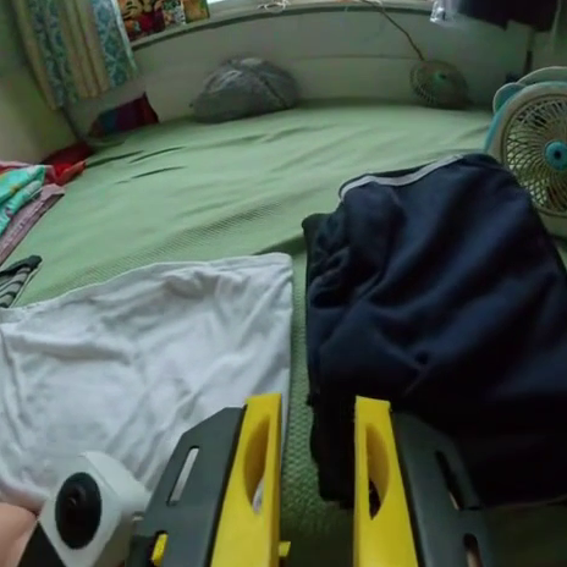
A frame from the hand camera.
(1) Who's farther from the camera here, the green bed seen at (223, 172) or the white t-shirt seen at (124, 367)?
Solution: Between the green bed seen at (223, 172) and the white t-shirt seen at (124, 367), the greater distance from the camera belongs to the green bed.
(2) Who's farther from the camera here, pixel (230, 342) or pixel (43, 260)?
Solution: Between pixel (230, 342) and pixel (43, 260), the greater distance from the camera belongs to pixel (43, 260).
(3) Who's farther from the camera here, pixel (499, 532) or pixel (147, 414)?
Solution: Between pixel (499, 532) and pixel (147, 414), the greater distance from the camera belongs to pixel (147, 414).
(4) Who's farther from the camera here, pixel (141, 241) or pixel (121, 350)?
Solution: Between pixel (141, 241) and pixel (121, 350), the greater distance from the camera belongs to pixel (141, 241).
